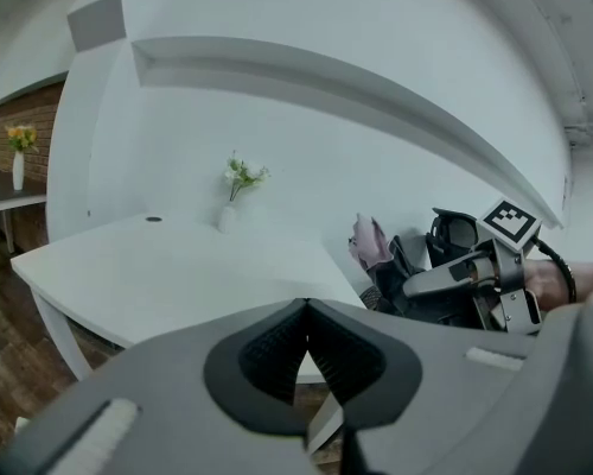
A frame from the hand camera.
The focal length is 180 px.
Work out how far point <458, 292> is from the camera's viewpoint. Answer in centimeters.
14.8 cm

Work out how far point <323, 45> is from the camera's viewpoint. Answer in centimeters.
41.6 cm

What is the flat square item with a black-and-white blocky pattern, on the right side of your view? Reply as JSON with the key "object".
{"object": "fiducial marker"}

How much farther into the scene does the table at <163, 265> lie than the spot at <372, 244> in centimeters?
11.2 cm

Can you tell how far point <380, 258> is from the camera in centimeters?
24.5 cm

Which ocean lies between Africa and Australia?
The Indian Ocean lies between Africa and Australia.

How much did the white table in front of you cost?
Can't tell from the photo

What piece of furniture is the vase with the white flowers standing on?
A white table

